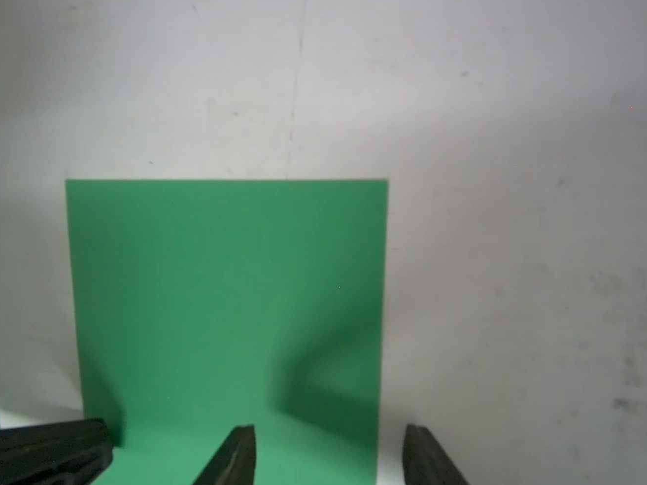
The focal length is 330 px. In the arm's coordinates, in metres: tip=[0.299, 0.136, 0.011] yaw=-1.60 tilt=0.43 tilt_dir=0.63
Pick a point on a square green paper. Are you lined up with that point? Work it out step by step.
Square green paper: pixel (229, 276)
Going straight down, the gripper lands at: (334, 424)
Offset right in the image ≈ -0.035 m
Offset up in the image ≈ 0.043 m
Image right, in the arm's axes = (cos(yaw), sin(yaw)) = (cos(-1.60), sin(-1.60)) = (-0.029, -1.000)
Image up, in the arm's axes = (-sin(yaw), cos(yaw)) = (1.000, -0.029)
Move = offset right × image right + offset up × image up = -0.035 × (-0.029, -1.000) + 0.043 × (1.000, -0.029) = (0.044, 0.034) m
Target = tip + move = (0.299, 0.136) + (0.044, 0.034) = (0.343, 0.170) m
Distance to move = √(0.044² + 0.034²) = 0.056 m
Lined up (within 0.02 m)? 0.056 ≥ 0.02, so no
